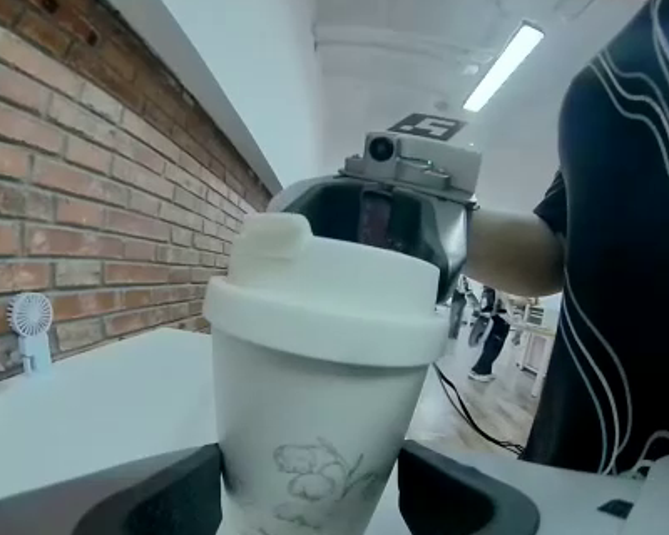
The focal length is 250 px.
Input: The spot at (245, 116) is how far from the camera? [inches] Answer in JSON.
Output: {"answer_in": 30.2}
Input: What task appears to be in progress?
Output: Gripping a lidded cup
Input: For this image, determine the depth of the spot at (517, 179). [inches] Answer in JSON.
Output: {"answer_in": 127.9}
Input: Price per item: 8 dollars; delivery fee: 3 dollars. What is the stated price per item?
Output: The stated price per item is 8 dollars.
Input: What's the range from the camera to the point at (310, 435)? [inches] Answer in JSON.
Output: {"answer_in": 2.0}
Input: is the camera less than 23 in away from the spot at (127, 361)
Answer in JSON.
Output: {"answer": true}
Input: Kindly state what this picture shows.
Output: The picture shows a close view of a white lidded cup between the dark fingers of a gripper, in a room with a brick wall and a white table.
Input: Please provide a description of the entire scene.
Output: A white lidded cup with a line drawing of flowers is positioned between two dark gripper fingers above a white table. A small white fan stands on the table near a brick wall on the left, while a person in dark clothing with pale wavy lines is on the right. Behind the cup is another device with a camera and a black-and-white marker, and further people are visible in the background.
